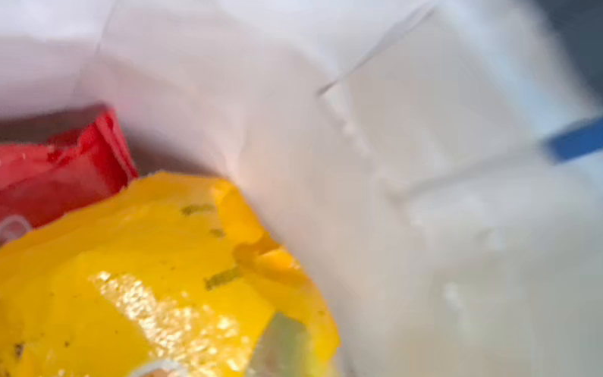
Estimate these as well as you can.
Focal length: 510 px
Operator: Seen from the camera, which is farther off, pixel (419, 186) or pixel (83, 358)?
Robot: pixel (419, 186)
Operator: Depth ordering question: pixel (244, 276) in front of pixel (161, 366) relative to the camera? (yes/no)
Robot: no
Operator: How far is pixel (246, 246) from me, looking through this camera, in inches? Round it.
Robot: 6
